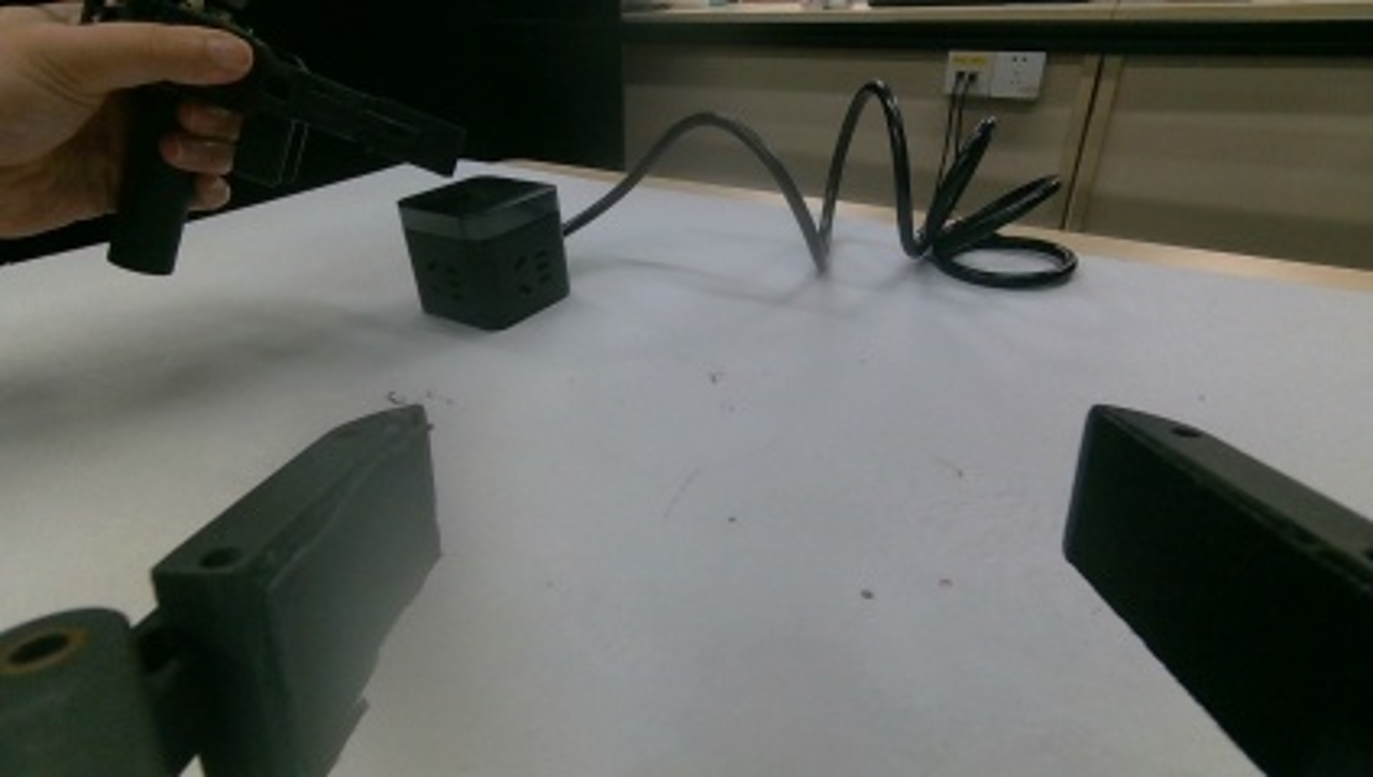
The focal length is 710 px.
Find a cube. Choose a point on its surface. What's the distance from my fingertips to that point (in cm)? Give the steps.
Where the fingertips would meet: pixel (741, 429), depth ~ 11.2 cm
Cube: pixel (484, 250), depth ~ 31.7 cm
Ahead = object depth - fingertip depth = 31.7 - 11.2 = 20.5 cm
Right of the fingertips ~ -10.0 cm
Down from the fingertips ~ -6.8 cm
Straight-line distance = sqrt(ahead**2 + right**2 + down**2) = sqrt(20.5**2 + (-10.0)**2 + (-6.8)**2) = 23.8 cm
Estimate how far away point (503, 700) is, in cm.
16.6
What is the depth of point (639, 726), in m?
0.158
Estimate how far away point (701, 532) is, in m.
0.212
